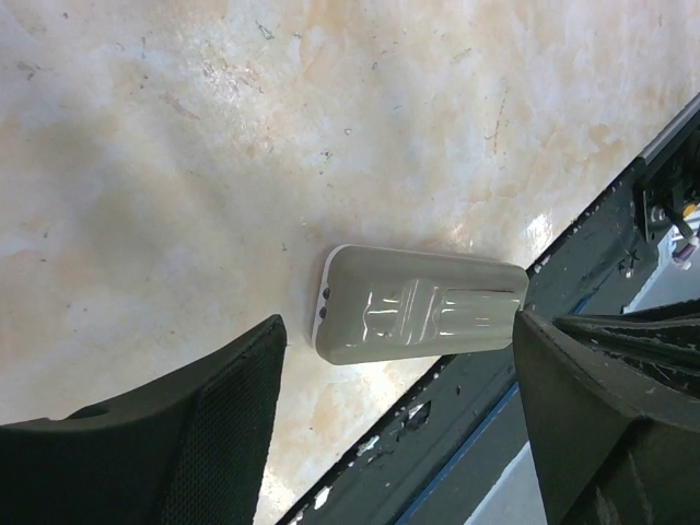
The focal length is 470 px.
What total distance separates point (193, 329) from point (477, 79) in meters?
0.171

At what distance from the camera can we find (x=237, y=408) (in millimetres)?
104

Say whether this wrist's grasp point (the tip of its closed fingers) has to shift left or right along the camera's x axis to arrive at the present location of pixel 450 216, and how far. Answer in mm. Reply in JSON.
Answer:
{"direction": "right", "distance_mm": 34}

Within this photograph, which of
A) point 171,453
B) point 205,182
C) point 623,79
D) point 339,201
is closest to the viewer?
point 171,453

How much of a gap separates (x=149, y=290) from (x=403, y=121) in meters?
0.121

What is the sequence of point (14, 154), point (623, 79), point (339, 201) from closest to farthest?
point (14, 154) → point (339, 201) → point (623, 79)

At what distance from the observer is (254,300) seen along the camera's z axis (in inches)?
7.21

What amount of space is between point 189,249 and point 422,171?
0.356 ft

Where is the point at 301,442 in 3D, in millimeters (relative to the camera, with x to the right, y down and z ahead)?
(-21, 80, 213)

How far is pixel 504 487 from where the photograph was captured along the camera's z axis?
318mm

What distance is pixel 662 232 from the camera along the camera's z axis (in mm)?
379

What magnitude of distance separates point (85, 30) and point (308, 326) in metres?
0.124

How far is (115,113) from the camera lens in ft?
0.471

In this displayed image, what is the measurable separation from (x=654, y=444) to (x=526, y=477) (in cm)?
31.4

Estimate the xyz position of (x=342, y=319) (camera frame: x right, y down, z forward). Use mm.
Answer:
(-2, 23, 189)

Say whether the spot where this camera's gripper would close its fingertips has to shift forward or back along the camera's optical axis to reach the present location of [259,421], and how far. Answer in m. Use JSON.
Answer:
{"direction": "back", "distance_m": 0.028}

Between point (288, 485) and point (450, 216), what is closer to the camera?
point (288, 485)

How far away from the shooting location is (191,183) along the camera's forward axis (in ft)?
0.526

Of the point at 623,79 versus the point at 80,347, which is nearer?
the point at 80,347

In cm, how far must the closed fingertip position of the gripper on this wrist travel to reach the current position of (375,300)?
4.5

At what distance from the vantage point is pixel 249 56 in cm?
16.1

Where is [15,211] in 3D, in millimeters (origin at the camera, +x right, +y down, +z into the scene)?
(-89, -14, 136)

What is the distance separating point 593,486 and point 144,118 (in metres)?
0.151

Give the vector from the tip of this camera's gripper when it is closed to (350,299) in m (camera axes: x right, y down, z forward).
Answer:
(-0.016, -0.005, 0.041)

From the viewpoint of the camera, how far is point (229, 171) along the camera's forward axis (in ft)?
0.546

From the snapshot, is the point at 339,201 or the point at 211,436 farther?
the point at 339,201

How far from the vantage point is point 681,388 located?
14.8cm
